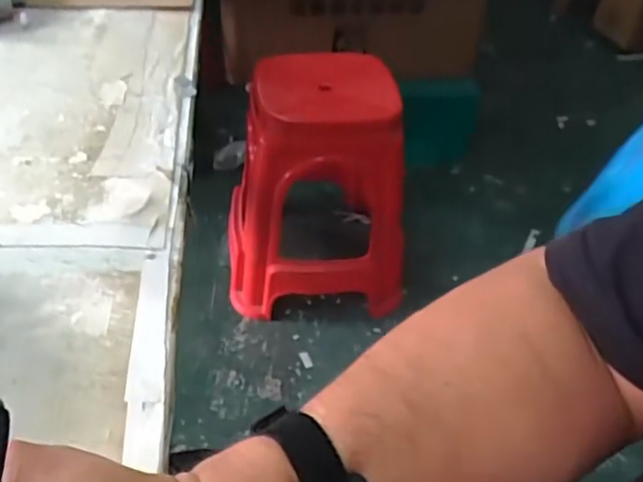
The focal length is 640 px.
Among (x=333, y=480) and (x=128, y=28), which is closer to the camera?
(x=333, y=480)

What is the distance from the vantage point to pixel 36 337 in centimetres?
38.4

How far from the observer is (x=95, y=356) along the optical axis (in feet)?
1.242

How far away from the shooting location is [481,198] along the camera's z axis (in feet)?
5.762

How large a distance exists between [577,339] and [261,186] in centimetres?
96.5

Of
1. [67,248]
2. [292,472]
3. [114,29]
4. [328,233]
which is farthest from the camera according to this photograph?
[328,233]

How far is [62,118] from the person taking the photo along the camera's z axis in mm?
567

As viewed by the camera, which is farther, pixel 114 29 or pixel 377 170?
pixel 377 170

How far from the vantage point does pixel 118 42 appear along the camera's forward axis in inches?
27.00

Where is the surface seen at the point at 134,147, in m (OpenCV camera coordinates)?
(-0.163, -0.081, 0.538)

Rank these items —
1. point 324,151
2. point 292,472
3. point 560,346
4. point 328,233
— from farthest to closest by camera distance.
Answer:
point 328,233 → point 324,151 → point 560,346 → point 292,472

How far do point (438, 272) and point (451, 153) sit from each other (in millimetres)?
379

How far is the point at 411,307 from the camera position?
1.464 metres

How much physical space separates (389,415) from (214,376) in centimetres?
103.1

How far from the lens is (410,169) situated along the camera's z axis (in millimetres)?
1723

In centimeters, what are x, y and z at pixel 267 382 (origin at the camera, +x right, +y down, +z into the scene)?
(-10.8, 27.8, 128.0)

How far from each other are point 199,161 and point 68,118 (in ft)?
4.533

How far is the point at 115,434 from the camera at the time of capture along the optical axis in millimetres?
340

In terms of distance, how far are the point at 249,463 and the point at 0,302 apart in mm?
225

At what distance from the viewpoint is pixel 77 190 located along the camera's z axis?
0.489m

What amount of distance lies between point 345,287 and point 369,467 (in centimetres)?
105.5

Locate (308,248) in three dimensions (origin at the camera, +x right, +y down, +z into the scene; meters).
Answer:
(-0.036, 0.019, 1.681)
